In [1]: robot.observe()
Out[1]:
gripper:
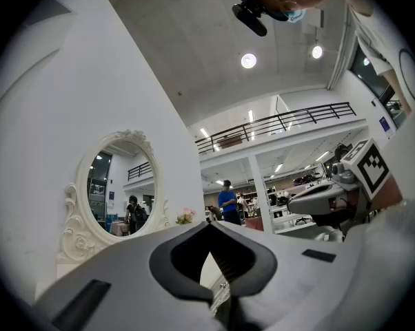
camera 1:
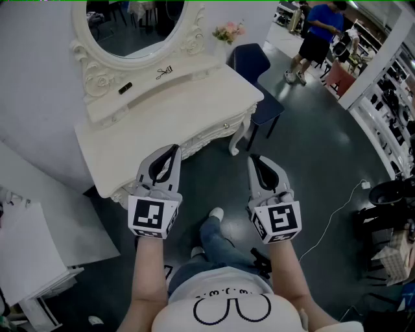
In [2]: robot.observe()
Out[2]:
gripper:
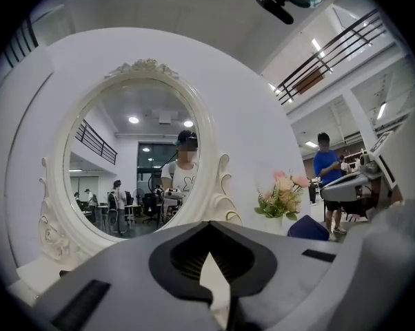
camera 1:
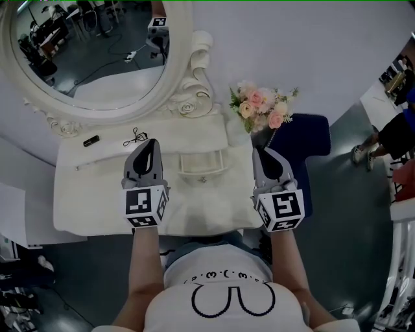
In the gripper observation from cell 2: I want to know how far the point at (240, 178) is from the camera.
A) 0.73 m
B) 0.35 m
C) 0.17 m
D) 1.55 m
B
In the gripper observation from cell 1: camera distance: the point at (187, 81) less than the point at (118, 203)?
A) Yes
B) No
B
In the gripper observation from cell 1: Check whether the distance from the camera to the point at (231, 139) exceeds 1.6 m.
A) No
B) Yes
B
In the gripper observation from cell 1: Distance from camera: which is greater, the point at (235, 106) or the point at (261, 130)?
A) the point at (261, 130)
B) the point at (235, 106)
B
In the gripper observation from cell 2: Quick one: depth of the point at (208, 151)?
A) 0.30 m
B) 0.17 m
A
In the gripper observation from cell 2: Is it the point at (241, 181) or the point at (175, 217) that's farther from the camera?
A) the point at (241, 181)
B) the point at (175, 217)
A
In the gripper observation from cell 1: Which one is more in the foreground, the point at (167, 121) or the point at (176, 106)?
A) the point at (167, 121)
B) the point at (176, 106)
A
